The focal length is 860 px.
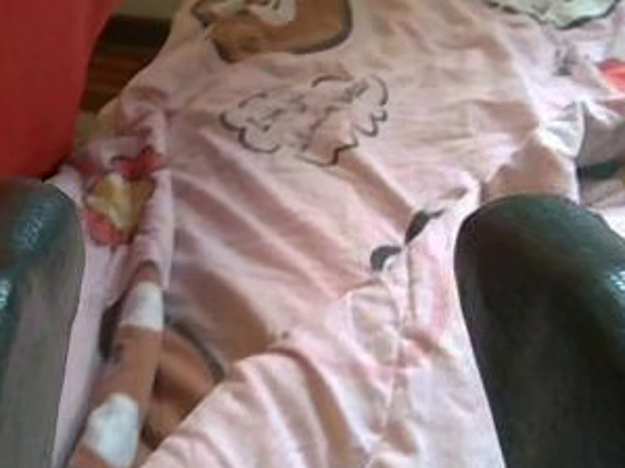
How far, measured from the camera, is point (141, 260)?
0.55 metres

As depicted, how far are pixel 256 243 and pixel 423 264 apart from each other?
0.385 ft

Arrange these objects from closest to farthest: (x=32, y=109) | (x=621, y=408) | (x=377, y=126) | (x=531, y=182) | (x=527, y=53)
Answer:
(x=621, y=408)
(x=32, y=109)
(x=531, y=182)
(x=377, y=126)
(x=527, y=53)

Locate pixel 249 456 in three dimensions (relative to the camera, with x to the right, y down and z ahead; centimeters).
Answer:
(-3.0, 10.1, 38.8)

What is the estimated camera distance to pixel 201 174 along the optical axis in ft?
2.13

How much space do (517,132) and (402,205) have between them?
5.69 inches

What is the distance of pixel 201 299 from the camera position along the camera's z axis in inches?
21.00

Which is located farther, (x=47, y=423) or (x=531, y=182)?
(x=531, y=182)

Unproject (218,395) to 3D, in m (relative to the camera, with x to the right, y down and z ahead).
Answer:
(-0.048, 0.079, 0.415)

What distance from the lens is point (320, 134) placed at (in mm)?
703

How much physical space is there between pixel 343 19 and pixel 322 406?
1.744ft

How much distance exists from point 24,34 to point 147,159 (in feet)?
0.74

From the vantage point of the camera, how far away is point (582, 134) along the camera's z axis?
2.076 feet

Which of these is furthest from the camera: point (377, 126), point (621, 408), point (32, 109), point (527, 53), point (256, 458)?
point (527, 53)

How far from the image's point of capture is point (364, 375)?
1.481ft

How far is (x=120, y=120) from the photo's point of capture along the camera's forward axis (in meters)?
0.71

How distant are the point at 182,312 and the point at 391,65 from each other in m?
0.38

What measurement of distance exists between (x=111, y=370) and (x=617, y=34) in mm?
661

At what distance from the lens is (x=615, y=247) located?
0.09 metres

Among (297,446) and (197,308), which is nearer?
(297,446)

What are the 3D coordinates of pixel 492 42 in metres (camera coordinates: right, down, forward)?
(0.174, -0.189, 0.843)

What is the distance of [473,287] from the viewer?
0.338 feet
